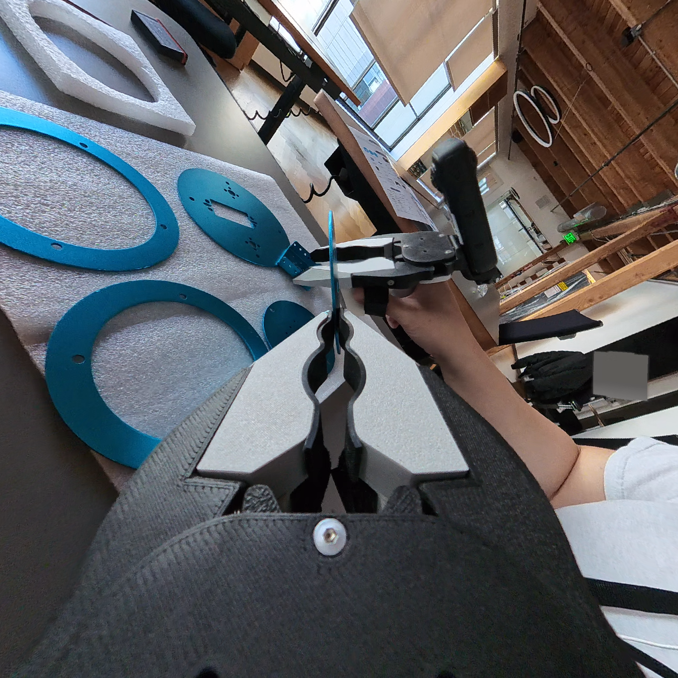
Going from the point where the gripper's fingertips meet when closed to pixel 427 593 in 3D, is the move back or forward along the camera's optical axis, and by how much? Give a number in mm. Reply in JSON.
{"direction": "back", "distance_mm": 109}

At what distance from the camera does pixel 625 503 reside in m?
0.244

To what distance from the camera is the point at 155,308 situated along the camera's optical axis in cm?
17.3

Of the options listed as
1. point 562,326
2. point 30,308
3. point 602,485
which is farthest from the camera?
point 562,326

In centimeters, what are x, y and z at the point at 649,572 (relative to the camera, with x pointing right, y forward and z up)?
(21.2, 19.4, -15.9)

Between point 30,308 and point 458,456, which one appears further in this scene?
point 30,308

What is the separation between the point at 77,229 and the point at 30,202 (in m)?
0.022

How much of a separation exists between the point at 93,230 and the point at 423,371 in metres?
0.206

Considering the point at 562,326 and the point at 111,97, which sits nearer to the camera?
the point at 111,97

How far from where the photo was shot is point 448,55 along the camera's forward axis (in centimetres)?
478.5

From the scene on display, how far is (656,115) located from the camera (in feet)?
12.889

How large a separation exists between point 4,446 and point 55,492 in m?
0.025

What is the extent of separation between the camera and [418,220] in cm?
68.4

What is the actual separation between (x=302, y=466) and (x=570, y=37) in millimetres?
6835

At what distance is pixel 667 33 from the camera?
2.998 metres

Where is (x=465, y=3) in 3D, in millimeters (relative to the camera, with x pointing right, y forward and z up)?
(1827, 4095, 4827)

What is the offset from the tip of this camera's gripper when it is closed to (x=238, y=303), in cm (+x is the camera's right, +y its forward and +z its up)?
(-7.9, 7.3, 1.4)

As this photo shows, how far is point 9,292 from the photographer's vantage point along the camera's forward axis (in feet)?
0.417

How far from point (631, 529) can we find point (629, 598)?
0.055m

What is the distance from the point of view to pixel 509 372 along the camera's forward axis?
4.464 metres

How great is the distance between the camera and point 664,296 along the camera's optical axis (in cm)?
499.3

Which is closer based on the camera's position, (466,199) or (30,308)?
(30,308)

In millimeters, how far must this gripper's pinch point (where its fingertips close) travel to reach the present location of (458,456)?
100

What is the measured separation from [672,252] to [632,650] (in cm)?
383.0

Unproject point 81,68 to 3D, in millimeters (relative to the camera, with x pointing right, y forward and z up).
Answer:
(-219, 241, 229)

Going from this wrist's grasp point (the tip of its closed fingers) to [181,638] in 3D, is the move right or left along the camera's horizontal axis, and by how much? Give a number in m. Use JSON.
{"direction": "left", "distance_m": 0.021}

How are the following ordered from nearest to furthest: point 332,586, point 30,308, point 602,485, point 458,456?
point 332,586 < point 458,456 < point 30,308 < point 602,485
